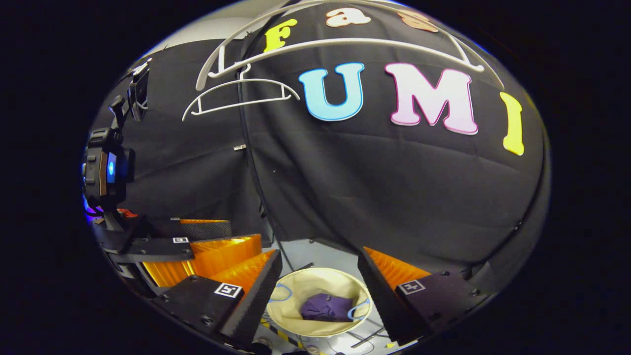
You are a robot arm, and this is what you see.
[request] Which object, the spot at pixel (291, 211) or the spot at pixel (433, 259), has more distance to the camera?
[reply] The spot at pixel (291, 211).
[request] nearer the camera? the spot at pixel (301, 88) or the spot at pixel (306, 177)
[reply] The spot at pixel (301, 88).
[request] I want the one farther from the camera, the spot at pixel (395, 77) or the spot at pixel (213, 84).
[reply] The spot at pixel (213, 84).
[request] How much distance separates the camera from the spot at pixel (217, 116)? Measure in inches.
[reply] 27.7in.
